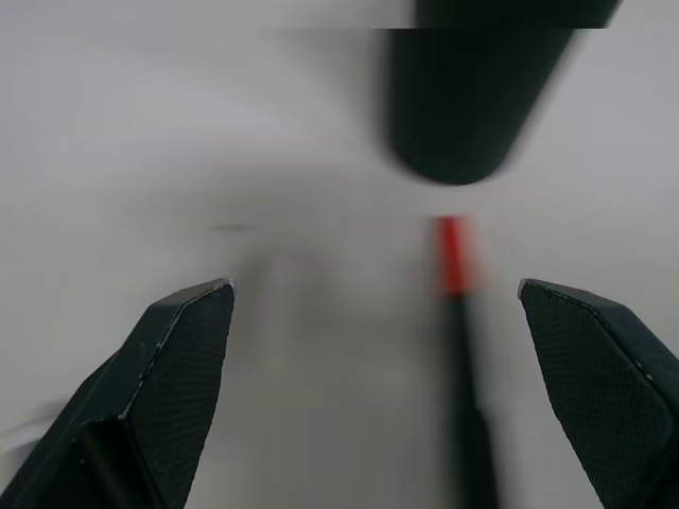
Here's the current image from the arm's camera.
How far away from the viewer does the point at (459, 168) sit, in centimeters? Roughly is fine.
17
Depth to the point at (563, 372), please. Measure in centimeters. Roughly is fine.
8
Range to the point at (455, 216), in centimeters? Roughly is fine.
17
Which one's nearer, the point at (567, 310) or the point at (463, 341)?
point at (567, 310)
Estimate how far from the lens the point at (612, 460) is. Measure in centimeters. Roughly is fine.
7
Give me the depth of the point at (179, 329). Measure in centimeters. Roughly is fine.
7
